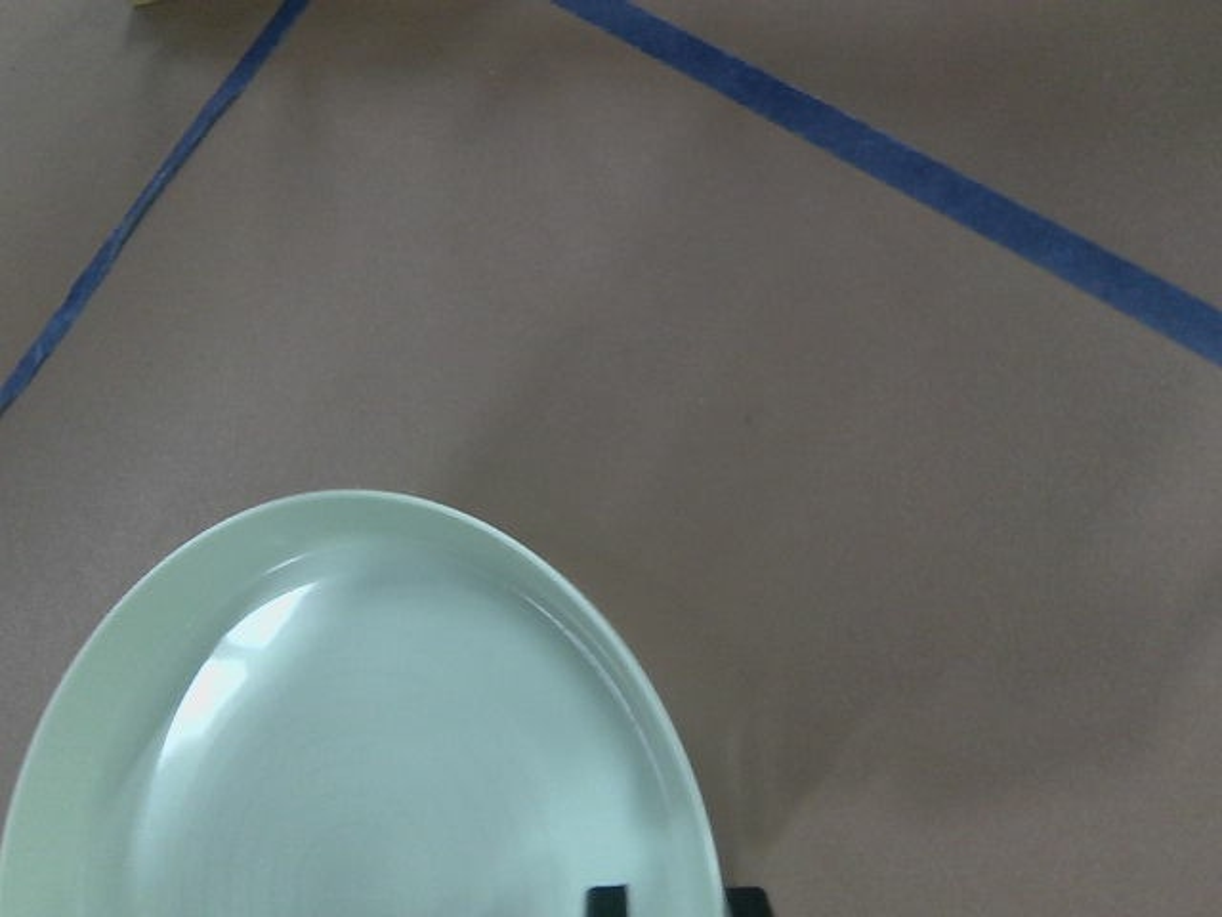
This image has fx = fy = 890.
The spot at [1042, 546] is 0.0in above the table.
